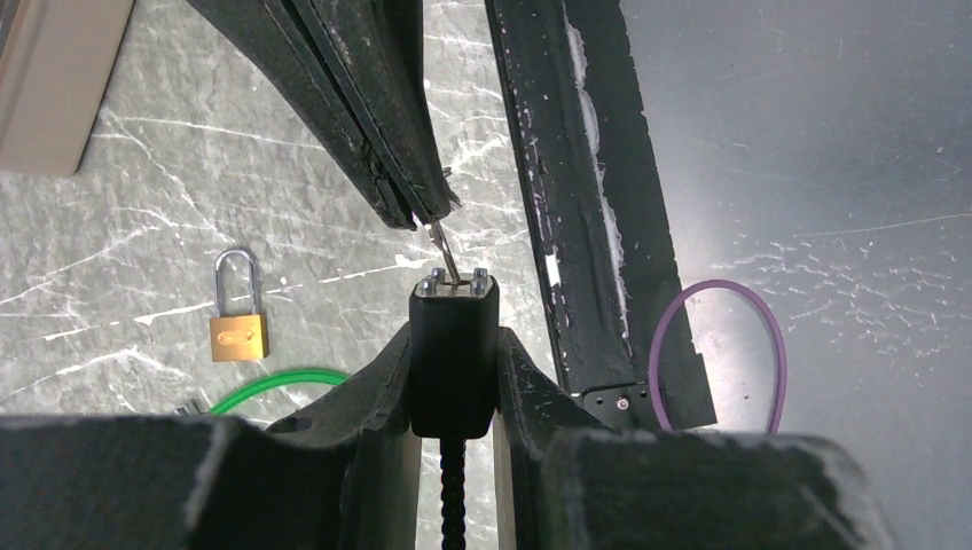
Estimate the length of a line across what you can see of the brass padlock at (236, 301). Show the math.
Physical span ~ 11.5 cm
Edges: (233, 248), (240, 359)
Span in the image = sqrt((240 - 233)**2 + (359 - 248)**2) = 111 px
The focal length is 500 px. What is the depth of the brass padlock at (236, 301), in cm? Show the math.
Depth = focal length * physical span / span in the image = 500 * 11.5 / 111 = 51.8 cm
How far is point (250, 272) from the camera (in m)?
0.51
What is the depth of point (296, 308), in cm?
50.5
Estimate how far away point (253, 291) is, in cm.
51.1
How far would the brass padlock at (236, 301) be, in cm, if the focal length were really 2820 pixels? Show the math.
Depth = focal length * physical span / span in the image = 2820 * 11.5 / 111 = 292.2 cm
